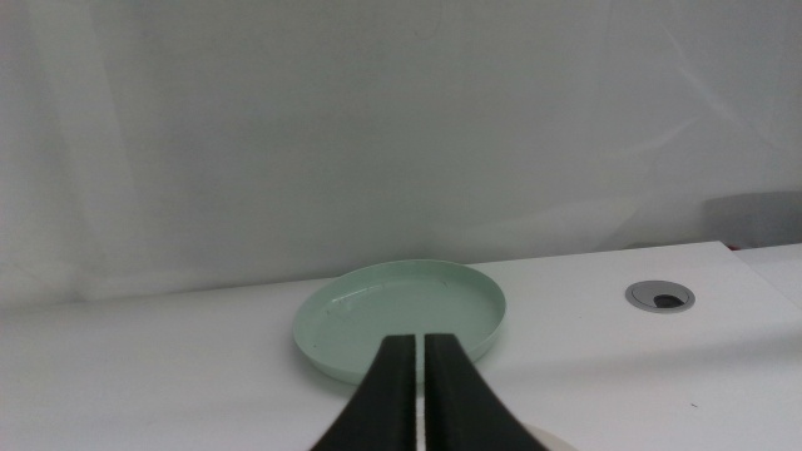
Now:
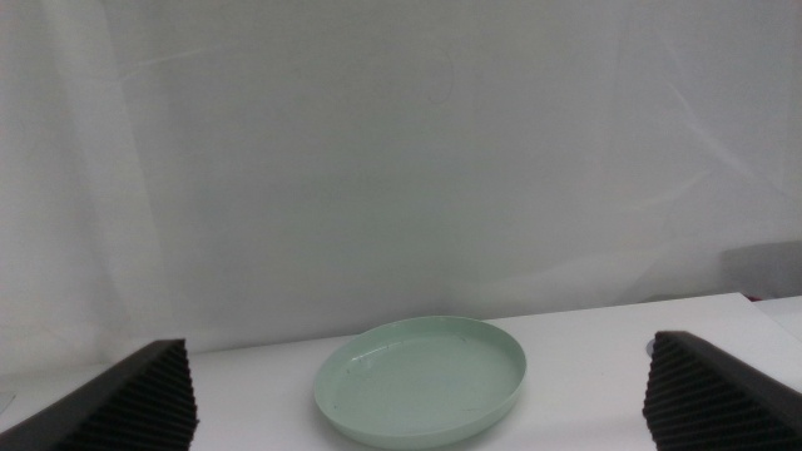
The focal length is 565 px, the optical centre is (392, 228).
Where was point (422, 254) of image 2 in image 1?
[405, 198]
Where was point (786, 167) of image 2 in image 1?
[774, 116]
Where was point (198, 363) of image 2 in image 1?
[175, 303]
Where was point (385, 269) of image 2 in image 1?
[367, 212]
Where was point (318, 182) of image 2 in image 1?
[299, 119]
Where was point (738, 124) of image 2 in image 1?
[730, 70]
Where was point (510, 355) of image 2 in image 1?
[491, 298]
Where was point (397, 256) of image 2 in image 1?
[380, 198]
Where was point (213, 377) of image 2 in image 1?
[191, 317]
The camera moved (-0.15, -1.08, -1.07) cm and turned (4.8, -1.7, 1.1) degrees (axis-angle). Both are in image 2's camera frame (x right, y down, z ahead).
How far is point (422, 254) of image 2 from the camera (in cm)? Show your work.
In image 1: (405, 198)
Lens distortion: small
Without the rotation = (405, 198) rotated by (-4.8, 1.7, -1.1) degrees = (422, 245)
Disparity in y = 245 − 254 = -9 px, too small to triangulate
Depth ≈ 61.0 cm
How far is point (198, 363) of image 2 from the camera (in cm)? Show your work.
In image 1: (175, 303)
Lens distortion: small
Without the rotation = (175, 303) rotated by (-4.8, 1.7, -1.1) degrees = (193, 355)
Disparity in y = 355 − 363 = -8 px, too small to triangulate
Depth ≈ 60.9 cm
